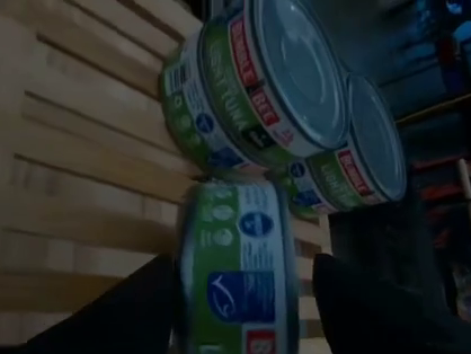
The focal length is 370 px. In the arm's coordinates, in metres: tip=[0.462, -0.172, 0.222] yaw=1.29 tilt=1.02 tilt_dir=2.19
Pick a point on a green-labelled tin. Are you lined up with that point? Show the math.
Green-labelled tin: pixel (236, 295)
Spot straight below the gripper: (244, 267)
Error right in the image ≈ -0.014 m
Error up in the image ≈ -0.010 m
Image right, in the arm's axes = (cos(yaw), sin(yaw)) = (cos(1.29), sin(1.29)) = (0.277, 0.961)
Image up, in the arm's axes = (-sin(yaw), cos(yaw)) = (-0.961, 0.277)
Move = error right × image right + error up × image up = -0.014 × (0.277, 0.961) + (-0.010) × (-0.961, 0.277) = (0.006, -0.016) m
Goal = tip + move = (0.462, -0.172) + (0.006, -0.016) = (0.468, -0.188) m
Length of the move = √(0.006² + (-0.016)²) = 0.017 m
Lined up (within 0.02 m)? 0.017 < 0.02, so yes
